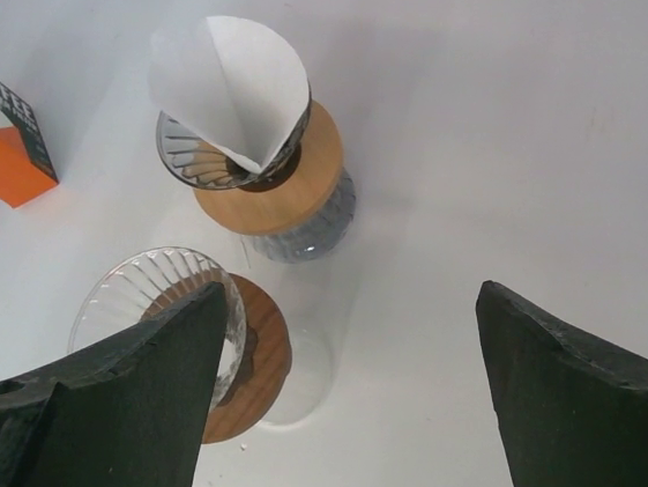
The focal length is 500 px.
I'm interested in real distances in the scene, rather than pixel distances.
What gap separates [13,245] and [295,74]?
41.6 centimetres

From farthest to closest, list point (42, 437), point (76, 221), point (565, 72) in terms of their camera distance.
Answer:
point (76, 221), point (565, 72), point (42, 437)

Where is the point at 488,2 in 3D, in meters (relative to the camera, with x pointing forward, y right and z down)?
(0.510, 0.174, -0.255)

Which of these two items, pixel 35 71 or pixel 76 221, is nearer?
pixel 76 221

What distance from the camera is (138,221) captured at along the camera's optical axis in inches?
20.64

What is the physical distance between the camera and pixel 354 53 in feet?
1.74

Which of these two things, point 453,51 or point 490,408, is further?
point 453,51

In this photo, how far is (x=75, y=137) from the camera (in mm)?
589

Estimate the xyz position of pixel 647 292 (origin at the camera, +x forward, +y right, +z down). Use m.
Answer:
(0.374, 0.255, 0.038)

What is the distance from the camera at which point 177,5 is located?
0.63 metres

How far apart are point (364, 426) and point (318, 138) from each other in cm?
22.9

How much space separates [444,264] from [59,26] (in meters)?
0.59

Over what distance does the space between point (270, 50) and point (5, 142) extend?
0.34 metres

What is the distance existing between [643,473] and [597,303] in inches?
14.38

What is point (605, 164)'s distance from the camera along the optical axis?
0.42 meters

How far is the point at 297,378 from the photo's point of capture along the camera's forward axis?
16.74 inches

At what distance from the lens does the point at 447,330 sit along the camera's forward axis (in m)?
0.41

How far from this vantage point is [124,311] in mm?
286

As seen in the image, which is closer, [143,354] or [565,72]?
[143,354]

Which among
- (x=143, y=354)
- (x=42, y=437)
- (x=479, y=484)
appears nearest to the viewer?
(x=42, y=437)

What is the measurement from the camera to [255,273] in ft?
1.54

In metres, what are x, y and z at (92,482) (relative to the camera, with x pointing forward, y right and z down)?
(0.075, -0.034, 0.035)

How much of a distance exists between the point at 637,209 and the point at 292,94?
0.990 feet
